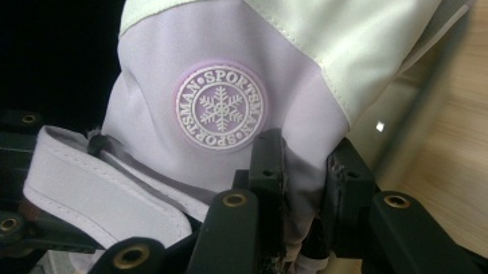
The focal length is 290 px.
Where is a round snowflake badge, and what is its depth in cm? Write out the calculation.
Position in the image: (221, 105)
Endpoints: (178, 117), (263, 96)
Size in pixels = √((263 − 178)² + (117 − 96)²) = 88 px
Physical size ≈ 2.7 cm
Depth = focal length × physical size ÷ size in pixels = 290 × 2.7 ÷ 88 = 8.9 cm
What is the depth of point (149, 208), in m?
0.09
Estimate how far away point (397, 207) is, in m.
0.07
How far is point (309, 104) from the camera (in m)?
0.09
